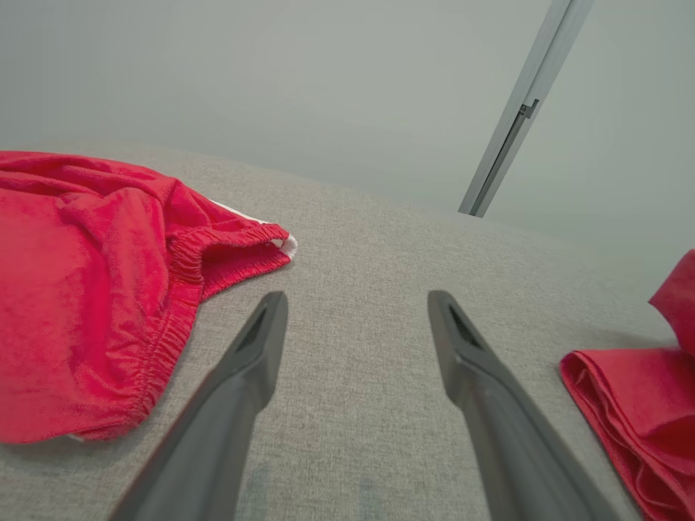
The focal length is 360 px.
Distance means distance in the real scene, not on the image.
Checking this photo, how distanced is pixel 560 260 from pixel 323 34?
0.413m

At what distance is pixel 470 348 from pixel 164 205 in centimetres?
20.0

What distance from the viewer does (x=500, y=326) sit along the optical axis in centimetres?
23.3

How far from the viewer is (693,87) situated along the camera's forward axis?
48.6 centimetres

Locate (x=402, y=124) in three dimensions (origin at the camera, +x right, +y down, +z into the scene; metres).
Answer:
(0.085, -0.210, 0.541)

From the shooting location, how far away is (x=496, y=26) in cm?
46.2

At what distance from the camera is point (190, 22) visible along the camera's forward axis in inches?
18.40

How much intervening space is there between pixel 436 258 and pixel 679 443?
175 millimetres

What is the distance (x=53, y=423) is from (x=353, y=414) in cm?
11.4

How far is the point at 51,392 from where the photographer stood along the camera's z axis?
12.2cm

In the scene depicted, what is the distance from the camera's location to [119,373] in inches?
5.47

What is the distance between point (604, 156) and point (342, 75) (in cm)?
44.9

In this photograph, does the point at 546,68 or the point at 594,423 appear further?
the point at 546,68

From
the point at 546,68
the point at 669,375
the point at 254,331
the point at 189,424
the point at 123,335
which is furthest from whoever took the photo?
the point at 546,68

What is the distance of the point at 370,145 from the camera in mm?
562

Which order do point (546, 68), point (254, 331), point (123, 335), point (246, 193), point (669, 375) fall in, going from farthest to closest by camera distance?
point (546, 68) > point (246, 193) > point (669, 375) > point (123, 335) > point (254, 331)

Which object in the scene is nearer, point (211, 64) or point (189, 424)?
point (189, 424)

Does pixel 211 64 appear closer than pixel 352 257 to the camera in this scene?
No

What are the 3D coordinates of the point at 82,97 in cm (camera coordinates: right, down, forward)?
(-39.9, -24.6, 53.1)

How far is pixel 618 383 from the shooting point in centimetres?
19.3

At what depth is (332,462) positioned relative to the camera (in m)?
0.152

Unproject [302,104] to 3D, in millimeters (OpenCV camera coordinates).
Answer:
(-68, -232, 527)

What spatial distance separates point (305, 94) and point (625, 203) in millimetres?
584
